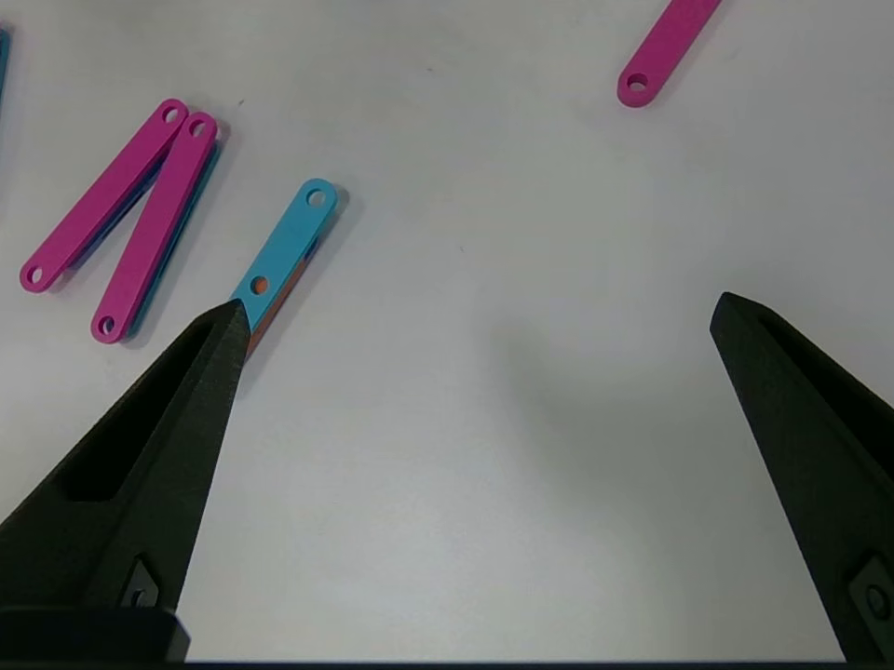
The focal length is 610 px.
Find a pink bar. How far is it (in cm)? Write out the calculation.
Location: (84, 221)
Opposite edges: (26, 289), (184, 104)
Size in pixels = sqrt((184 - 26)^2 + (289 - 104)^2) = 243 px
Real size: about 12.9 cm
Depth = focal length * real size / size in pixels = 610 * 12.9 / 243 = 32.4 cm
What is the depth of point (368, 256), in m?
0.291
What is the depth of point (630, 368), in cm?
25.5
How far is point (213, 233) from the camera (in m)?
0.313
